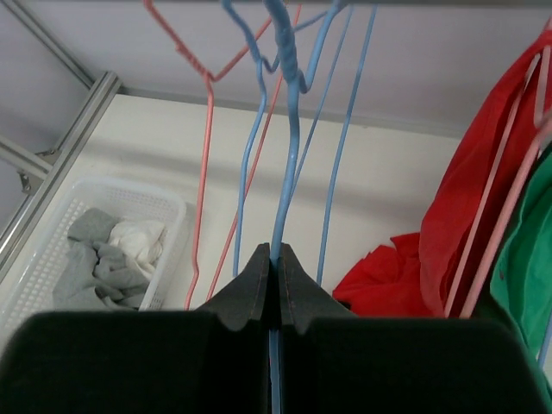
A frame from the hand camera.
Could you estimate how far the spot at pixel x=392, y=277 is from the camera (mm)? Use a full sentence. Relative to the camera, the spot at pixel x=392, y=277 sits at a depth of 532 mm.
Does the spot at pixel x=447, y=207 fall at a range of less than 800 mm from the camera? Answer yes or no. Yes.
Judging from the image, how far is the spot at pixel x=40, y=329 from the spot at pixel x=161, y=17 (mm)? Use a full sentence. The real-world distance between the spot at pixel x=40, y=329 and the spot at pixel x=161, y=17 is approximately 695 mm.
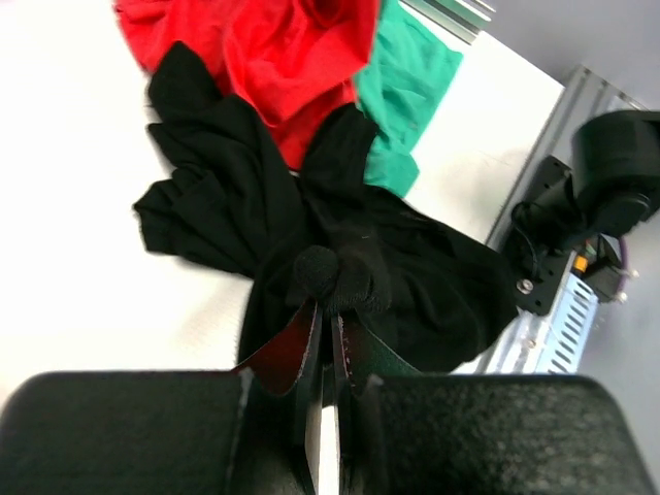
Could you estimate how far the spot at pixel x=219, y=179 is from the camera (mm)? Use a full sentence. Relative to the camera, the spot at pixel x=219, y=179 sits at a depth of 324 mm.
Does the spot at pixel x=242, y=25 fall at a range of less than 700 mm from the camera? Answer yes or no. Yes.
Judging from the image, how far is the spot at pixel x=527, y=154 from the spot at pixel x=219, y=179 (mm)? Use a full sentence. The real-world distance between the spot at pixel x=527, y=154 and the spot at pixel x=219, y=179 is approximately 366 mm.
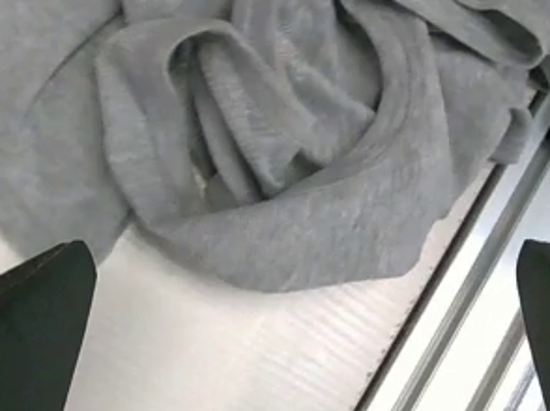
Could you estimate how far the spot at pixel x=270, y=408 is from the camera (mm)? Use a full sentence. Relative to the camera, the spot at pixel x=270, y=408 sits at a depth of 310 mm.
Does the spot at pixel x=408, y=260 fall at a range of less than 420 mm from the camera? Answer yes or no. Yes.
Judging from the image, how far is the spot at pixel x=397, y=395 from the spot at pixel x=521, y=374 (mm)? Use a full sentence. The real-world distance between the spot at pixel x=397, y=395 and the spot at pixel x=521, y=374 is approximately 60 mm.
